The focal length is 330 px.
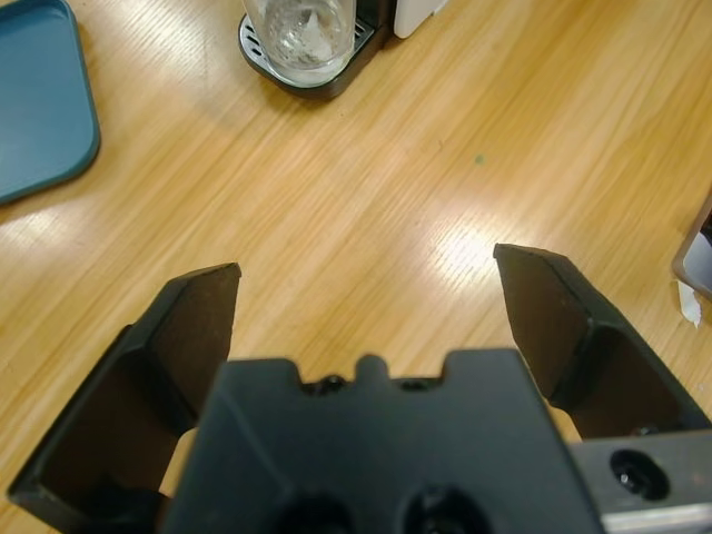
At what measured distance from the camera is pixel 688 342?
246 mm

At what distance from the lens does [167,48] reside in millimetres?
259

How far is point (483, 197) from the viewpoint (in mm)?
254

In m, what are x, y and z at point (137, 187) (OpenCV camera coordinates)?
(-0.168, -0.075, 0.245)

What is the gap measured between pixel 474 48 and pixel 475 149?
0.088m

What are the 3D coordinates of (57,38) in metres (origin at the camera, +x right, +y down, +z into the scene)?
(-0.250, -0.204, 0.254)

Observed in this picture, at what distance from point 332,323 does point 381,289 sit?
43 mm

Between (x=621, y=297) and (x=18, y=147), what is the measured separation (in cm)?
47.3

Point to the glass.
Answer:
[300,33]

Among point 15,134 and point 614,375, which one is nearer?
point 614,375

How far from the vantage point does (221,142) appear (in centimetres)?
25.1

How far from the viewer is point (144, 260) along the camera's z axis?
0.238m

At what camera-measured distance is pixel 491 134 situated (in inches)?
10.24

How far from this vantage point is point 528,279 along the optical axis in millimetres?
100

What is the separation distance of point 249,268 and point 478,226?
17.4 centimetres

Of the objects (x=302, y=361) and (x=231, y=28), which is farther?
(x=231, y=28)

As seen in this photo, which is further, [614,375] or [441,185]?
[441,185]

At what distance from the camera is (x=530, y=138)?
261 millimetres
